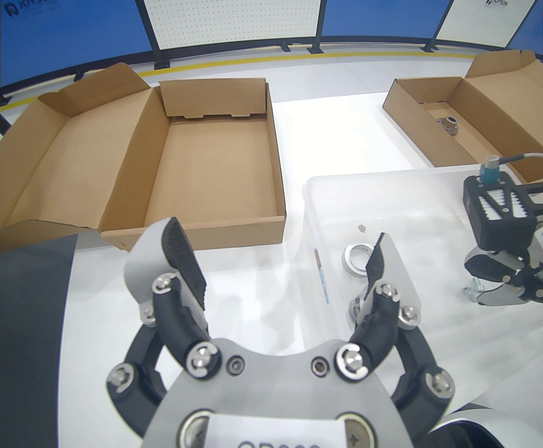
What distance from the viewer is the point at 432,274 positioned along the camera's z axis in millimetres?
270

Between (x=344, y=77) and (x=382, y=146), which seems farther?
(x=344, y=77)

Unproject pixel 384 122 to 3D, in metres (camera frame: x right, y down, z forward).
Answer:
(0.256, -0.221, 0.426)

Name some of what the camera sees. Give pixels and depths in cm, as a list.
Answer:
- brown cardboard box (211, 169): 35.3 cm
- white table (262, 287): 25.8 cm

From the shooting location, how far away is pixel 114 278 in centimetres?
26.1

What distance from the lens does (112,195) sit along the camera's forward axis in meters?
0.253

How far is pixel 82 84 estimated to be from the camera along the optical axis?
1.102ft

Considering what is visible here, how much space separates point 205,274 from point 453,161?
439 millimetres

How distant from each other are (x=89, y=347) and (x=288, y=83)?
1.620m

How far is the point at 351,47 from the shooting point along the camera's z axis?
64.95 inches

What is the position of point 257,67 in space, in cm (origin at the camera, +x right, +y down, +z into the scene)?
(-5.7, -115.1, 143.9)

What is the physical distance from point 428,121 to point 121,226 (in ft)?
1.740

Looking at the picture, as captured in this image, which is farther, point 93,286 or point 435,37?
point 435,37

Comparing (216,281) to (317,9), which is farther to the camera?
(317,9)

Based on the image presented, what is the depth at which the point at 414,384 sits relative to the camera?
0.214 ft

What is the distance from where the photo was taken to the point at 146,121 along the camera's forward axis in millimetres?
337

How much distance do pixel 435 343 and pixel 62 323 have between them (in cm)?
45.9

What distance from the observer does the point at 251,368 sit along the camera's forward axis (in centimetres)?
6.1
